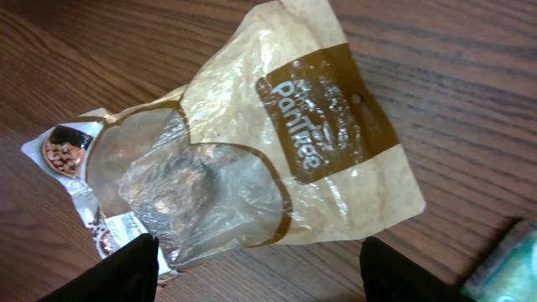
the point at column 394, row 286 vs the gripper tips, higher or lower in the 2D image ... lower
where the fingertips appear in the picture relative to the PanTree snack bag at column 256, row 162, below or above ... below
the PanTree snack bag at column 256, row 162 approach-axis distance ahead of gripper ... 0.077 metres
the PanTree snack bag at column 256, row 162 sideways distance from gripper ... left: 0.006 metres
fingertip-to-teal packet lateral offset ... right: 0.118 metres
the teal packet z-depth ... 0.136 metres
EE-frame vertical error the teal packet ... down: 0.046 metres
